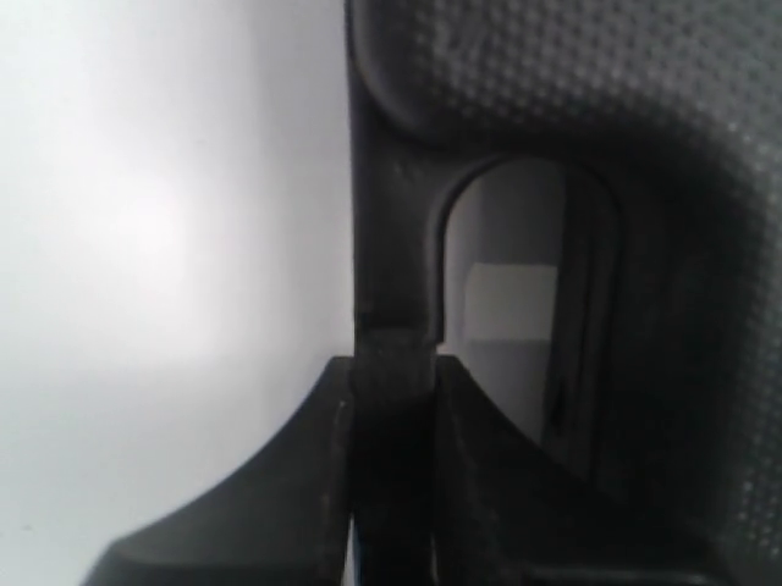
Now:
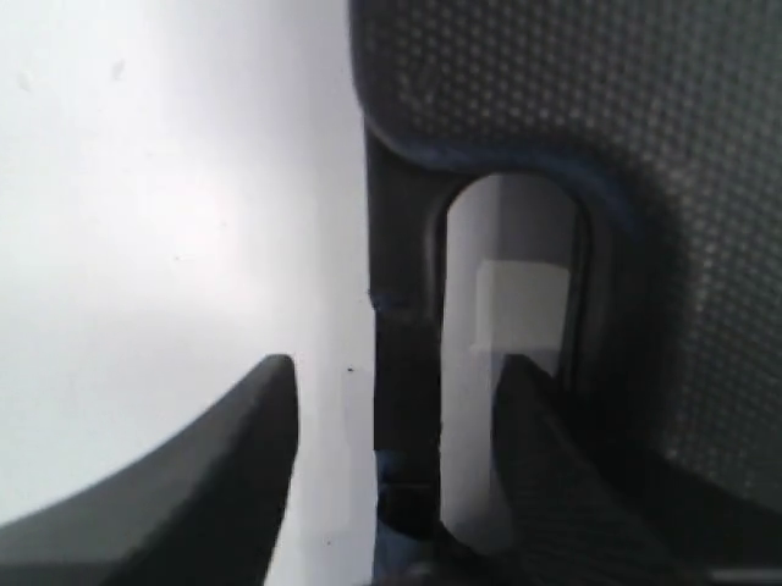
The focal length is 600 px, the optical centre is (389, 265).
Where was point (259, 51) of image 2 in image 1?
out of view
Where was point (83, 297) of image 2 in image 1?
out of view
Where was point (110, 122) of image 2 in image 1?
out of view
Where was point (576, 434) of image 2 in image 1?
on the gripper
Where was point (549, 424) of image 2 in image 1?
on the gripper
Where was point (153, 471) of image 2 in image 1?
on the gripper
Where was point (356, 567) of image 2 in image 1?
out of view
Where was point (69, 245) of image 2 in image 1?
out of view
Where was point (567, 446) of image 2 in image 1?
on the gripper
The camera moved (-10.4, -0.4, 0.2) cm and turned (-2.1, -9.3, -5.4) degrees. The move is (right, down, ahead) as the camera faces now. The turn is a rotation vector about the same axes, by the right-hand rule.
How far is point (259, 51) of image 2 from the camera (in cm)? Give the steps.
Same point in image 1: out of view, so can't triangulate
Depth ≈ 13.6 cm
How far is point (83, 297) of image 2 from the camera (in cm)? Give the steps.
Same point in image 1: out of view, so can't triangulate
Depth ≈ 16.9 cm
